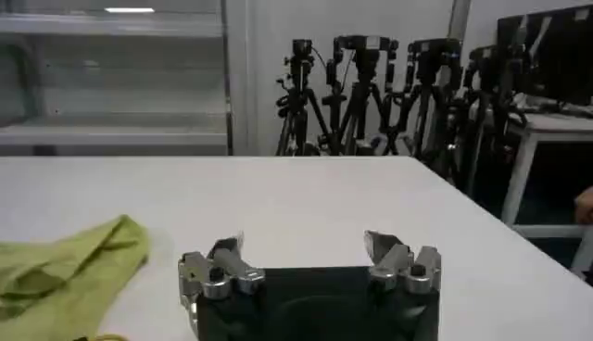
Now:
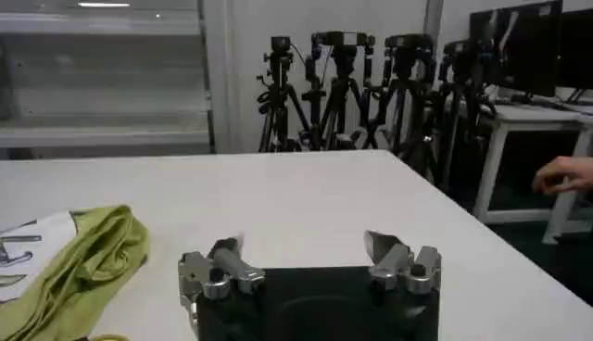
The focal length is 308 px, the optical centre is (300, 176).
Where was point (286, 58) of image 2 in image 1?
[307, 62]
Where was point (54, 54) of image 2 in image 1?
[80, 55]
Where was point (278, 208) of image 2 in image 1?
[298, 214]
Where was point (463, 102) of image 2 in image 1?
[490, 110]
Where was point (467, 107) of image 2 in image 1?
[494, 115]
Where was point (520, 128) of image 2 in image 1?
[551, 138]
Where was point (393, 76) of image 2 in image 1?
[416, 82]
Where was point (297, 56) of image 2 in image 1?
[319, 60]
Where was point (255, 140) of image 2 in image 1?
[273, 143]
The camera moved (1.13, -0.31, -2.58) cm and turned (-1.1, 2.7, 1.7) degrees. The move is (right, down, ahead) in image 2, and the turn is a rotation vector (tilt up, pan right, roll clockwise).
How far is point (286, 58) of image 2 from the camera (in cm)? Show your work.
In image 1: (307, 62)
Lens distortion: small
Corrected for the turn = (307, 62) rotated by (1.1, -2.7, -1.7) degrees = (289, 55)
Parallax in x = 289 - 286 = 3 px, too small to triangulate
Depth by eye ≈ 107.2 cm
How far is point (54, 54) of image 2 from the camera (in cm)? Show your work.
In image 1: (80, 55)
Lens distortion: small
Corrected for the turn = (80, 55) rotated by (1.1, -2.7, -1.7) degrees = (52, 51)
Parallax in y = 51 - 54 = -3 px, too small to triangulate
Depth by eye ≈ 128.3 cm
